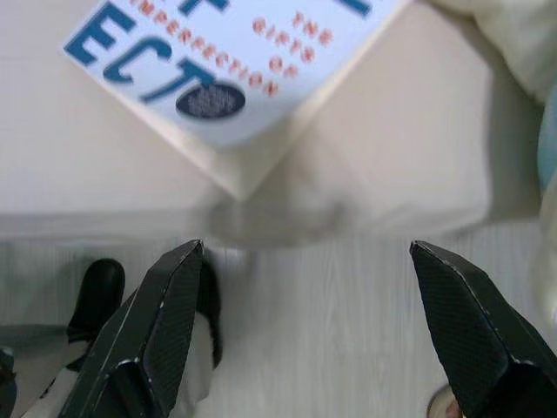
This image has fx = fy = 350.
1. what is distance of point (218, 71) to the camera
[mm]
206 millimeters.
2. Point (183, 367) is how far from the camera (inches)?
3.4 inches.
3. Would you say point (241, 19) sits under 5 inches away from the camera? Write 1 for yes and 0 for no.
0
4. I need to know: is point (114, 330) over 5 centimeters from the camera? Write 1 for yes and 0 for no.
1
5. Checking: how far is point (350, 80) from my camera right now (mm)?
215 millimeters.
